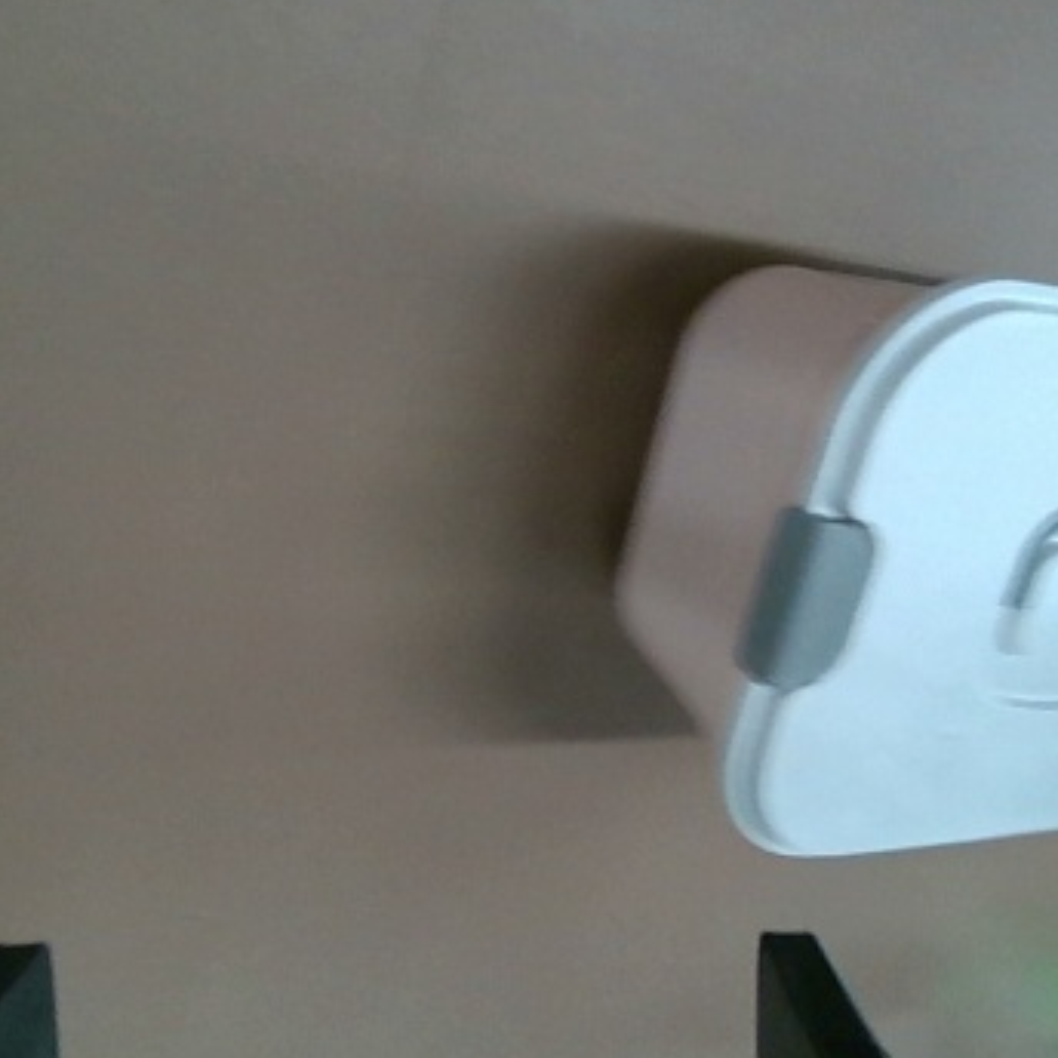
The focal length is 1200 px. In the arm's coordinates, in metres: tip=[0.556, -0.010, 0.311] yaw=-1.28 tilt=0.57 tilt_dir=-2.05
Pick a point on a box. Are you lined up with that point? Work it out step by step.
Box: pixel (942, 715)
Spot straight below the gripper: (77, 319)
Offset right in the image ≈ 0.271 m
Offset up in the image ≈ -0.149 m
Image right, in the arm's axes = (cos(yaw), sin(yaw)) = (cos(-1.28), sin(-1.28)) = (0.287, -0.958)
Image up, in the arm's axes = (-sin(yaw), cos(yaw)) = (0.958, 0.287)
Move = offset right · image right + offset up · image up = 0.271 · (0.287, -0.958) + (-0.149) · (0.958, 0.287) = (-0.065, -0.302) m
Goal = tip + move = (0.556, -0.010) + (-0.065, -0.302) = (0.491, -0.312) m
Distance to move = √((-0.065)² + (-0.302)²) = 0.309 m
Lined up (within 0.02 m)? 0.309 ≥ 0.02, so no
